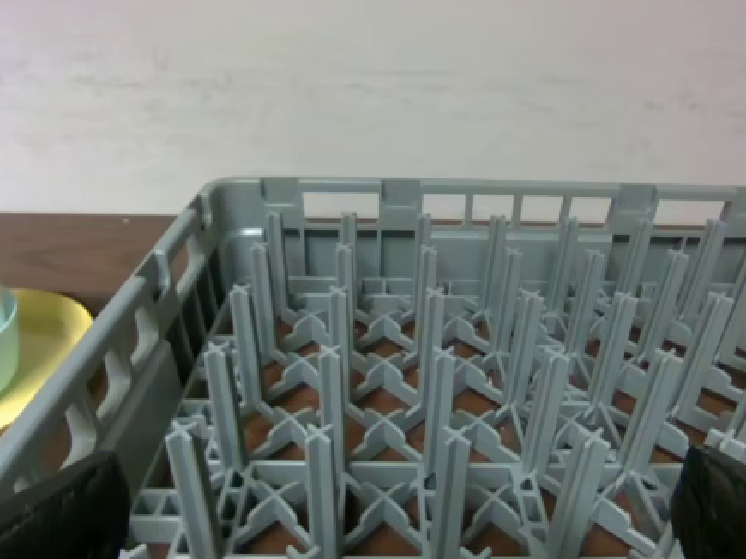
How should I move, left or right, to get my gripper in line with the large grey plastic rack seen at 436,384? Right.
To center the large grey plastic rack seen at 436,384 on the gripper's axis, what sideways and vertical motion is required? Right by 21 millimeters, down by 81 millimeters.
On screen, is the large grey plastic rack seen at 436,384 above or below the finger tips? Above.
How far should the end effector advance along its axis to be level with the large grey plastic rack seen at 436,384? 156 millimeters.
